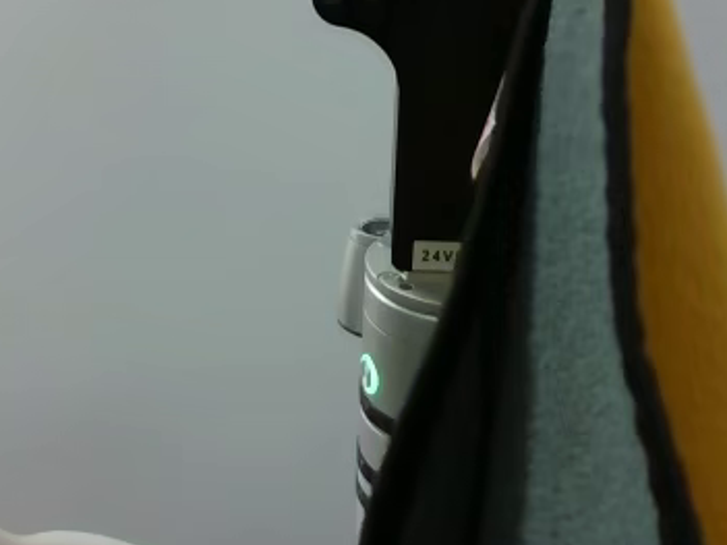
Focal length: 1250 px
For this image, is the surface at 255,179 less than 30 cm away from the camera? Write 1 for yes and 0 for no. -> 0
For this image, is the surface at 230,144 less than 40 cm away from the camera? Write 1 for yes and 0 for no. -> 0
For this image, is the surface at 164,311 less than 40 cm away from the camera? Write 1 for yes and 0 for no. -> 0
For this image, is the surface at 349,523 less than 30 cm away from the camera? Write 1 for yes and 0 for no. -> 0
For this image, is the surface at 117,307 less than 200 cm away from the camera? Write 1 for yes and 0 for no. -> 1
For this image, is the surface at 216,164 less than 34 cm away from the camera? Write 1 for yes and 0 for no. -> 0
